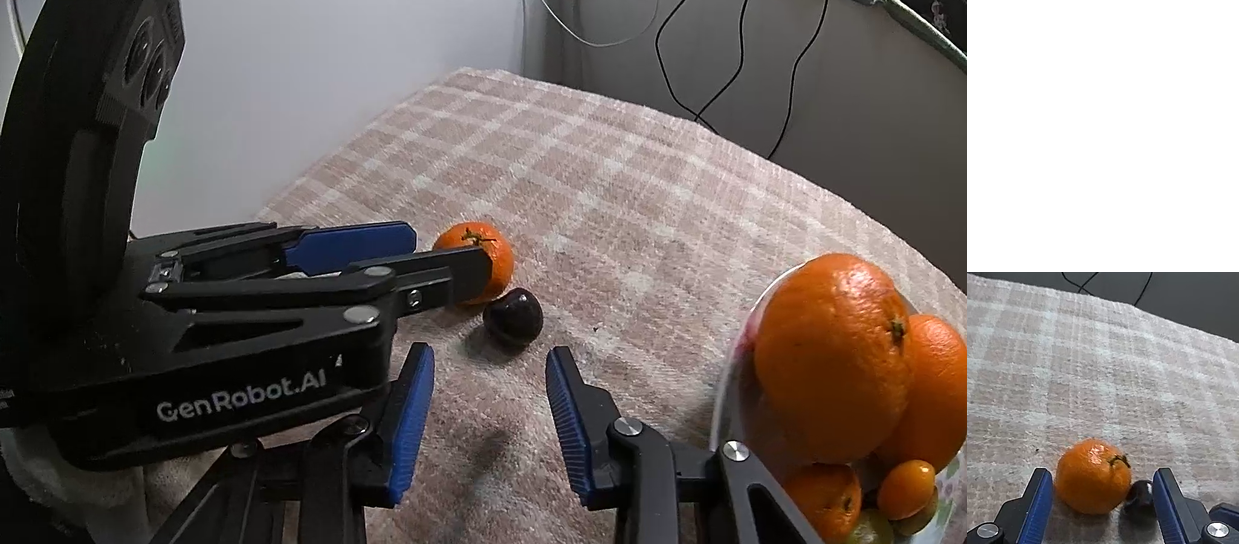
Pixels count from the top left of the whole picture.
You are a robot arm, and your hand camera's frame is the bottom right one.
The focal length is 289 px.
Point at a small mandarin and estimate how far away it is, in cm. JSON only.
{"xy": [1094, 477], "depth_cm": 12.5}
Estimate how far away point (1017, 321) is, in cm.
22.5
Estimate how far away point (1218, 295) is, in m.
0.584
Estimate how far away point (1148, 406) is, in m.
0.210
